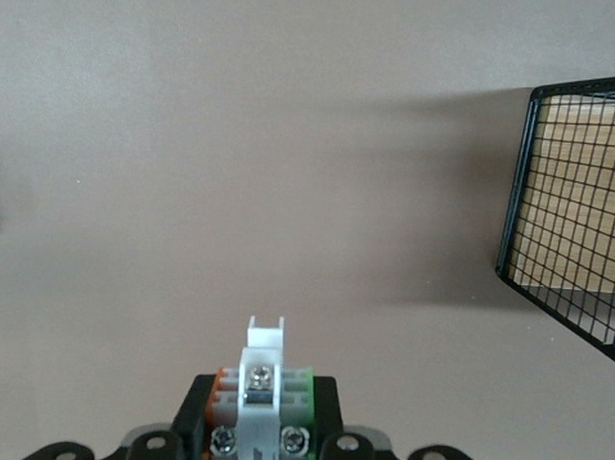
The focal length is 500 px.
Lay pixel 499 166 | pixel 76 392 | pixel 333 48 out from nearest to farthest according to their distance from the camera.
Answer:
1. pixel 333 48
2. pixel 499 166
3. pixel 76 392

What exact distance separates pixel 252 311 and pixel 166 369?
0.095 meters

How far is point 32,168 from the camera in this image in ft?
1.287

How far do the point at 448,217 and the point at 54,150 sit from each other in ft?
1.058

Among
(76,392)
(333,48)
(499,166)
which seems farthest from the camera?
(76,392)

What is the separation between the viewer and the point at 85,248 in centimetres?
40.9

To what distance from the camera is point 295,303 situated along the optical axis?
42.7cm

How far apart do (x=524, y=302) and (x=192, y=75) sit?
33.6cm

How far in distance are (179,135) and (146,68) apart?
0.056m

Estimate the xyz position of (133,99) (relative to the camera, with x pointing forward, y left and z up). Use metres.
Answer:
(0.384, 0.136, 0.101)

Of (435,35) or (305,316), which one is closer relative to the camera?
(435,35)

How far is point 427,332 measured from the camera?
1.438 ft

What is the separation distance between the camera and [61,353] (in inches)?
16.90

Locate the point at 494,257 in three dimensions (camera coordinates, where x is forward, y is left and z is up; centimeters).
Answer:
(42.5, -15.8, -2.3)

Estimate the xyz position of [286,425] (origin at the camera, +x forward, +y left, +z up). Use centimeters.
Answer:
(13.3, 0.6, -5.3)

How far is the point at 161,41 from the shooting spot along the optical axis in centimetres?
37.5

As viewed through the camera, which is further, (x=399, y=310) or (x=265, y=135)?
(x=399, y=310)

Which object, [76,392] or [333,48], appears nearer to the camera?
[333,48]

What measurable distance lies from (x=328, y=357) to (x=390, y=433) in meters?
0.097

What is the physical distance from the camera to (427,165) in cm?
40.5

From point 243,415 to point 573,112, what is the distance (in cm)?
33.2

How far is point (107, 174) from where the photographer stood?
396 millimetres

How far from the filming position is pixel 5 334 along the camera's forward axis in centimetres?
42.3
